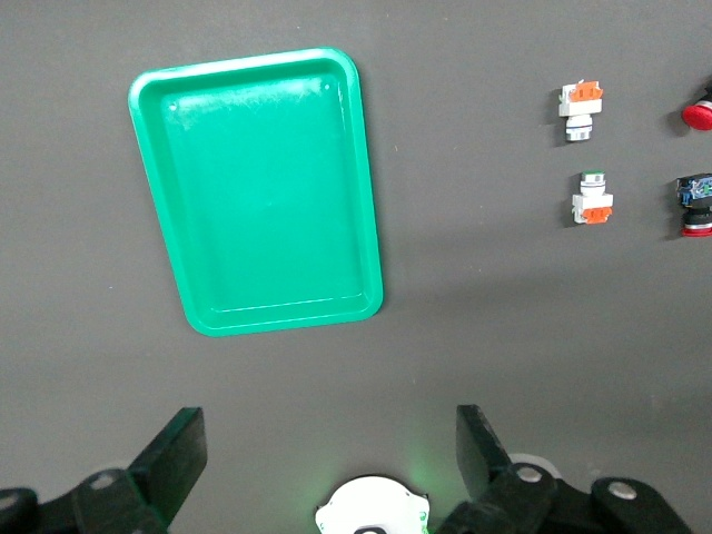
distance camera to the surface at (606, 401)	65.3cm
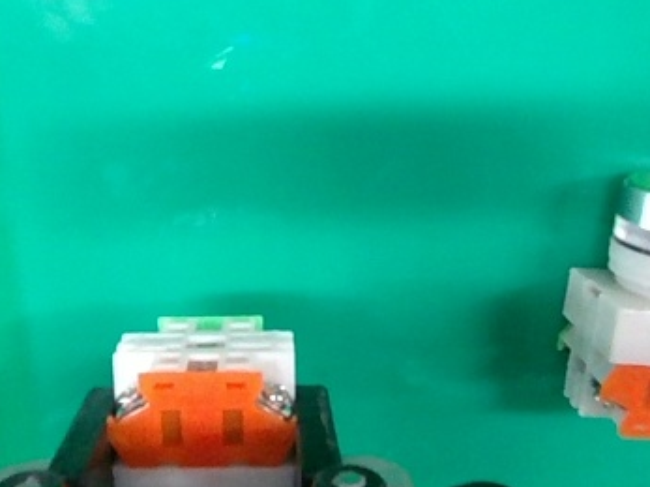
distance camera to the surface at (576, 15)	18.6cm
